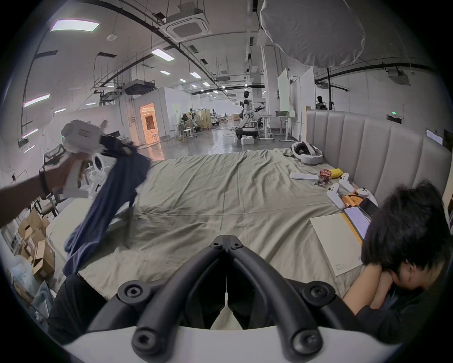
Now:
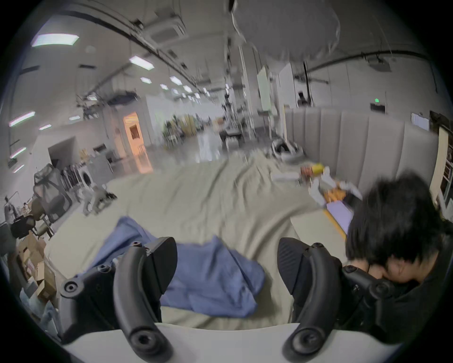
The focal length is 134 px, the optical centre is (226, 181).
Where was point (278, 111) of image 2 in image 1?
[297, 114]
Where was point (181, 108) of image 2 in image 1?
[198, 102]
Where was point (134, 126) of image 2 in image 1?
[150, 116]
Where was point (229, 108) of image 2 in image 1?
[247, 106]
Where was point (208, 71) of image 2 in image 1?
[228, 69]
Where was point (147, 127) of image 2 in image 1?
[163, 118]
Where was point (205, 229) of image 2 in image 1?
[222, 220]
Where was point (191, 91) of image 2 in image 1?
[209, 86]
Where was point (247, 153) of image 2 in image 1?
[264, 150]
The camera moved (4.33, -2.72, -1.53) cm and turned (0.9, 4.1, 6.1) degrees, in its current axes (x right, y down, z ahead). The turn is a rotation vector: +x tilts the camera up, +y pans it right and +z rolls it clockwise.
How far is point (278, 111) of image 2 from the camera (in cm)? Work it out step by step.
Match in image 1: (297, 114)
Lens distortion: too large to triangulate
Depth ≈ 329.5 cm
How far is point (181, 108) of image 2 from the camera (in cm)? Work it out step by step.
Match in image 1: (198, 102)
Lens distortion: too large to triangulate
Depth ≈ 650.8 cm
